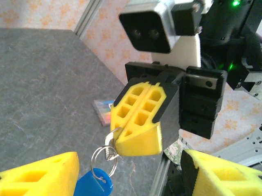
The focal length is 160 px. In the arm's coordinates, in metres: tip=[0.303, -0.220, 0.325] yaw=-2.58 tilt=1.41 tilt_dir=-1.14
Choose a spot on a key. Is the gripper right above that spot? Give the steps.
Key: pixel (109, 142)
Spot straight below the gripper: (95, 182)
Error right in the image ≈ -0.003 m
Error up in the image ≈ 0.024 m
Image right, in the arm's axes = (cos(yaw), sin(yaw)) = (cos(-2.58), sin(-2.58)) = (-0.846, -0.533)
Image up, in the arm's axes = (-sin(yaw), cos(yaw)) = (0.533, -0.846)
Move = error right * image right + error up * image up = -0.003 * (-0.846, -0.533) + 0.024 * (0.533, -0.846) = (0.015, -0.019) m
Goal = tip + move = (0.303, -0.220) + (0.015, -0.019) = (0.318, -0.239) m
Distance to move = sqrt(0.015^2 + (-0.019)^2) = 0.024 m
Lined up (within 0.02 m)? 0.024 >= 0.02, so no
